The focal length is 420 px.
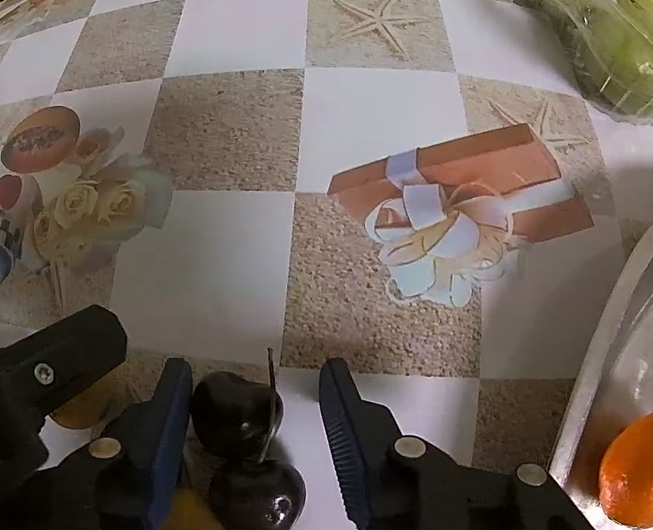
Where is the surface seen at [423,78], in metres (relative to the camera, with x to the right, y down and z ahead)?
(0.044, -0.079, 0.163)

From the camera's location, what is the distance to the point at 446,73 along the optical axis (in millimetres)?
164

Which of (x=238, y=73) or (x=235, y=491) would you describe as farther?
(x=238, y=73)

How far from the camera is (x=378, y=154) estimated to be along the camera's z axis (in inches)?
6.03

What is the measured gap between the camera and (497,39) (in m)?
0.170

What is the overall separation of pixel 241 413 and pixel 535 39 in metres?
0.212

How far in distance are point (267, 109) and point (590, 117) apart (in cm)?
14.8

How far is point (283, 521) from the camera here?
10.2 centimetres

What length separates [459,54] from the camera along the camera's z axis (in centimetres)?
16.7

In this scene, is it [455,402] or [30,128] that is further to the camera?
[30,128]

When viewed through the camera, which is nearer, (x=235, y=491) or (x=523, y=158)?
(x=235, y=491)

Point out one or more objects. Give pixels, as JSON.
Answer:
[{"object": "silver plate", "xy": [614, 339]}, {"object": "orange fruit", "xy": [651, 468]}]

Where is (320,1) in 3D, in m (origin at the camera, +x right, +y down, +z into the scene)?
(0.002, -0.131, 0.180)

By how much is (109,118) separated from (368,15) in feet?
0.437

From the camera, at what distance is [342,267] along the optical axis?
142mm

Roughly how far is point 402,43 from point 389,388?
146mm

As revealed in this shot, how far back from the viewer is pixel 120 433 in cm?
7.9

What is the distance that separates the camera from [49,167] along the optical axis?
0.160m
